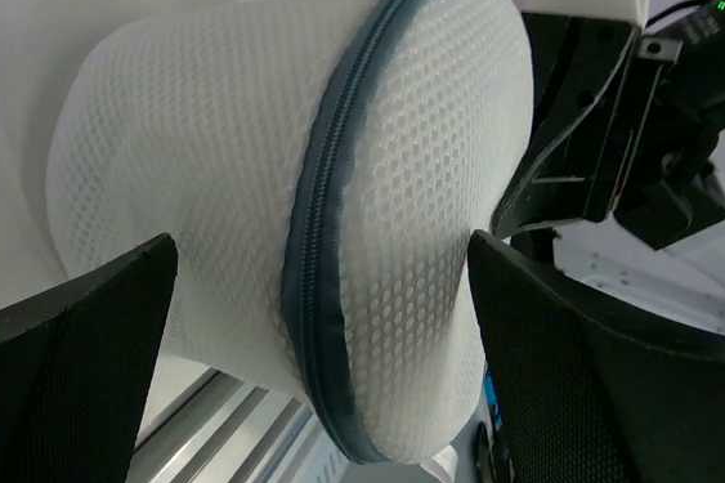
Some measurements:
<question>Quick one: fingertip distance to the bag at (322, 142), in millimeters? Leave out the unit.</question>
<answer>44</answer>
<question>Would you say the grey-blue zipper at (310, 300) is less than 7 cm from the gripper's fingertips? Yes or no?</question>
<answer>yes</answer>
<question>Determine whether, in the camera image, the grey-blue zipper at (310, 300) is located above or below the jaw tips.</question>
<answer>below</answer>
